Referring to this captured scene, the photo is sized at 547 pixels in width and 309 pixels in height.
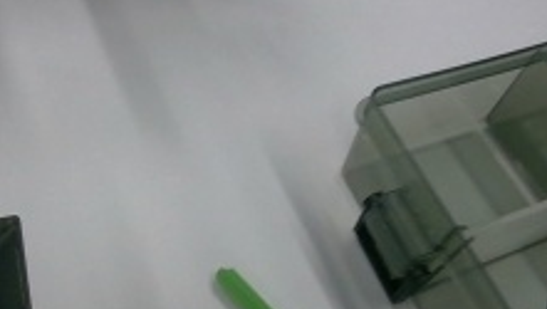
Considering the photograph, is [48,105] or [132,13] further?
[132,13]

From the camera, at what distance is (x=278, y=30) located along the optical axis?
22.8cm

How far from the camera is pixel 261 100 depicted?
206 mm

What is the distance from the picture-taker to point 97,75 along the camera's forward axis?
7.94 inches

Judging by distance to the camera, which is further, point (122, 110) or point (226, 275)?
point (122, 110)

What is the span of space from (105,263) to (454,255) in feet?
0.329

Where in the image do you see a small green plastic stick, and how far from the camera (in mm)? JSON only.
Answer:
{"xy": [251, 305], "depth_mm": 155}

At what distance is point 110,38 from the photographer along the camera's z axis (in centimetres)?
21.3

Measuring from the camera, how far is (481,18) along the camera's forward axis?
0.251 meters

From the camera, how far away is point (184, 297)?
15.8 cm

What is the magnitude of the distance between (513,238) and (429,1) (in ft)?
0.428

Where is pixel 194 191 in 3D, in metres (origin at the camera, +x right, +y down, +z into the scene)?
(-0.027, 0.013, 0.179)

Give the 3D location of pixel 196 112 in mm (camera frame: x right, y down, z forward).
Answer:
(-28, -15, 198)

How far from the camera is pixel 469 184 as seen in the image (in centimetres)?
19.6

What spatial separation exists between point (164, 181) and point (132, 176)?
1.1 centimetres

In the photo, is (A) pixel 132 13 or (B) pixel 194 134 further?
(A) pixel 132 13

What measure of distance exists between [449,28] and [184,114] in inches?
4.93

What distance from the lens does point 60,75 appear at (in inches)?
7.84
